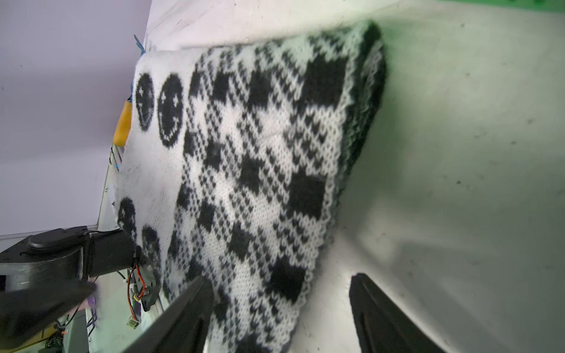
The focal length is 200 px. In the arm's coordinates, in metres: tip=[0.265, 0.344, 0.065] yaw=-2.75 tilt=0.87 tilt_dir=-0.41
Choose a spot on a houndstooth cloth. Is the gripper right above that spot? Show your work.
Houndstooth cloth: at (252, 119)
Where the gripper would land: (304, 274)
Offset right in the picture ≈ -0.030 m
Offset up in the picture ≈ 0.087 m
Picture right, in the arm's axes = (cos(yaw), sin(yaw)) = (cos(-2.75), sin(-2.75)) = (-0.924, -0.382)
Picture up, in the arm's axes = (-sin(yaw), cos(yaw)) = (0.382, -0.924)
Move = offset right × picture right + offset up × picture up = -0.030 × (-0.924, -0.382) + 0.087 × (0.382, -0.924) = (0.061, -0.069) m
Goal = tip + move = (0.265, 0.344) + (0.061, -0.069) = (0.326, 0.275) m
Length of the move = √(0.061² + (-0.069)²) = 0.092 m
Lined up (within 0.02 m)? 0.092 ≥ 0.02, so no
